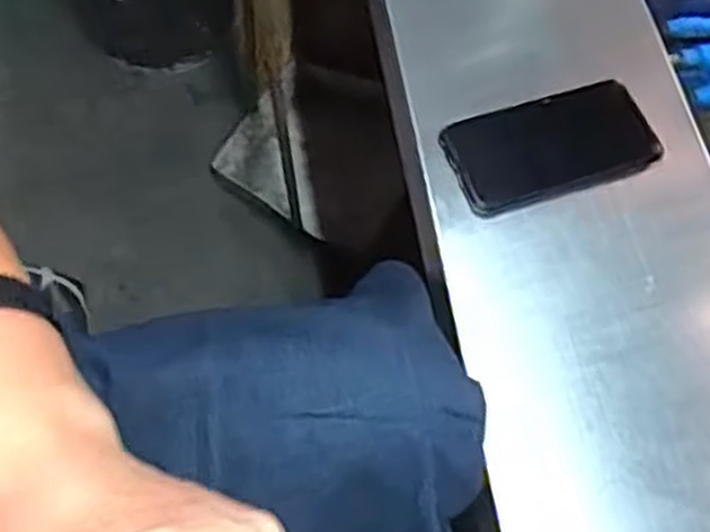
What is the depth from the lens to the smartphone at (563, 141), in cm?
68.3
